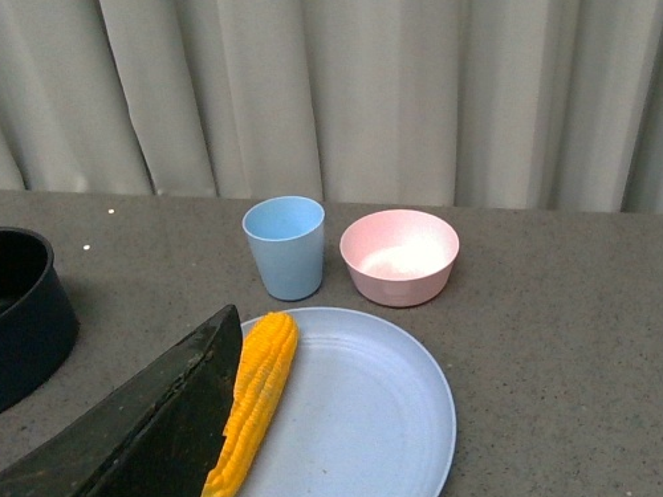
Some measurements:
To face the corn head-on, the hand should translate 11 cm to the left and 23 cm down.
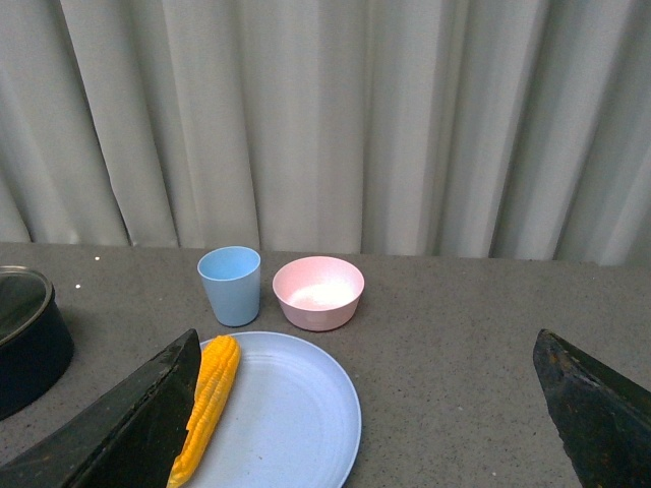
To face the corn head-on, the hand should translate 12 cm to the left and 24 cm down.
